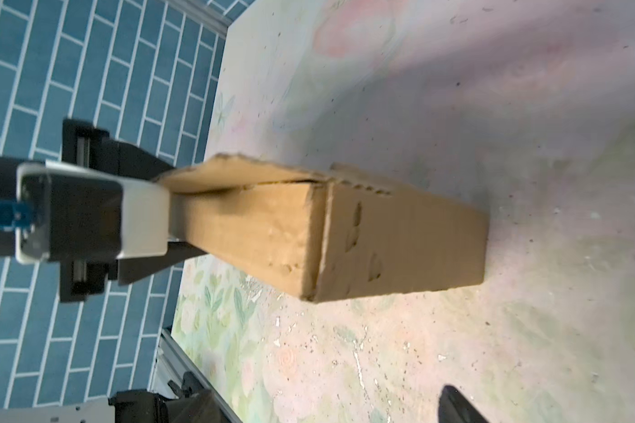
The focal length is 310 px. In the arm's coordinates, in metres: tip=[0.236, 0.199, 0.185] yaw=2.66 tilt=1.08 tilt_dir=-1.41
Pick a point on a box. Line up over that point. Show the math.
Box: at (341, 233)
Spot straight below the gripper: (513, 366)
Error right in the picture ≈ -0.007 m
Error up in the picture ≈ 0.057 m
Picture right, in the arm's axes = (cos(yaw), sin(yaw)) = (cos(2.66), sin(2.66)) = (-0.886, 0.463)
Picture up, in the arm's axes = (-sin(yaw), cos(yaw)) = (-0.463, -0.886)
Move = error right * picture right + error up * picture up = -0.007 * (-0.886, 0.463) + 0.057 * (-0.463, -0.886) = (-0.020, -0.054) m
Goal = tip + move = (0.236, 0.199) + (-0.020, -0.054) = (0.216, 0.145) m
Length of the move = sqrt((-0.020)^2 + (-0.054)^2) = 0.058 m
Already lined up (within 0.02 m)? 0.058 >= 0.02, so no
